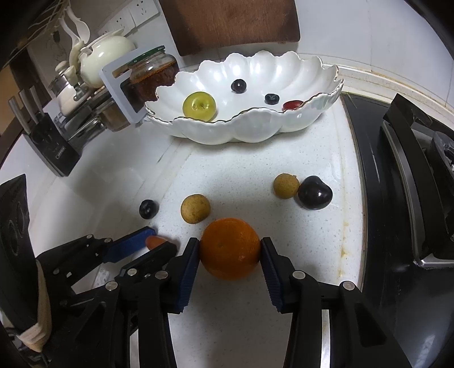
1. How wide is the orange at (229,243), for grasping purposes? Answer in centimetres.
The orange at (229,243): about 4.0 centimetres.
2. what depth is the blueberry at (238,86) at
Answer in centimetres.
26.6 centimetres.
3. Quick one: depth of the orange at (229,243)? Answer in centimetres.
10.6 centimetres, roughly.
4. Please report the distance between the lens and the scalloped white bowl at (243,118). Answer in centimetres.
Close to 12.7 centimetres.
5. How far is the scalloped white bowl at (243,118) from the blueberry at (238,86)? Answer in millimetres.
Estimated: 192 millimetres.
